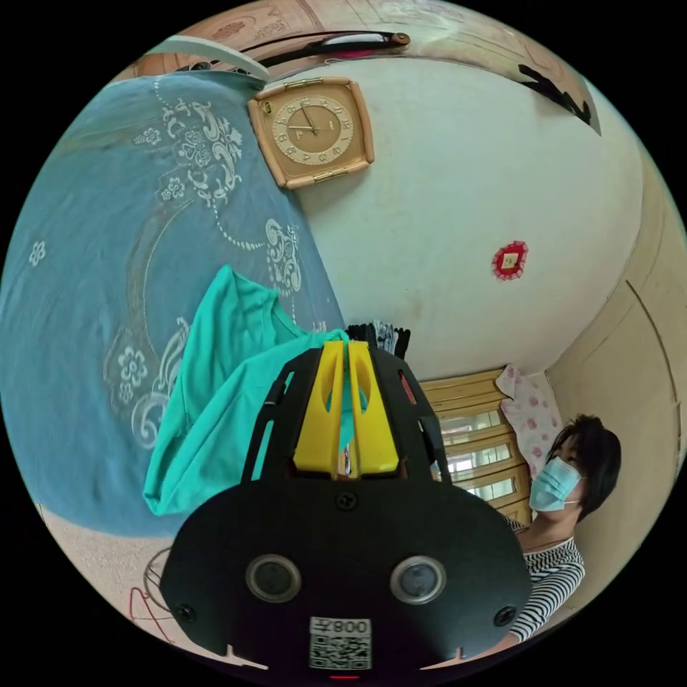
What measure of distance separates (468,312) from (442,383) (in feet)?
4.118

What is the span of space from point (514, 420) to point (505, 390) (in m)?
0.419

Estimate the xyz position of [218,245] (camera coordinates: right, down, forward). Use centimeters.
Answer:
(-27.3, -21.8, 34.2)

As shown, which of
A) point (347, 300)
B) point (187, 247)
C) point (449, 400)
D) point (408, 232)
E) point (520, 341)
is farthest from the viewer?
point (449, 400)

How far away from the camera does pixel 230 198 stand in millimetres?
361

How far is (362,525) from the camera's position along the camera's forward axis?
0.135 feet

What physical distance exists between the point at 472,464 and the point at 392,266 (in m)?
2.326

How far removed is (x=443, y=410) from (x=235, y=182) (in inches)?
106.15

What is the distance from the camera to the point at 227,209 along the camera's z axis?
356 millimetres

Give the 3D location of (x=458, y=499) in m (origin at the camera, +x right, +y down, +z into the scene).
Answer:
(0.034, 0.046, 0.045)

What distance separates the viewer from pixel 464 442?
6.613 feet

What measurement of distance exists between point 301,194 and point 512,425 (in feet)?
9.870

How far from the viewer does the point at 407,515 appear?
0.043 metres

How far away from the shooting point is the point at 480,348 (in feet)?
6.385

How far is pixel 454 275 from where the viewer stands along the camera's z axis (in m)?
1.209

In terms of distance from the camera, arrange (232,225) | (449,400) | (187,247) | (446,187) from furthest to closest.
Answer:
(449,400)
(446,187)
(232,225)
(187,247)

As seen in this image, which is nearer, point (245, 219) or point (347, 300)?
point (245, 219)

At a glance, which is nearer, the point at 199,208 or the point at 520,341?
the point at 199,208

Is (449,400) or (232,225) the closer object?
(232,225)

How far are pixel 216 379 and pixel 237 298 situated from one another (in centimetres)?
17.5

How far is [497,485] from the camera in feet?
5.276

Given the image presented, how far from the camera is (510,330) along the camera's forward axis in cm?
167.8

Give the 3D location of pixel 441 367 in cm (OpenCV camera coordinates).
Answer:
(115.4, 23.0, 228.0)
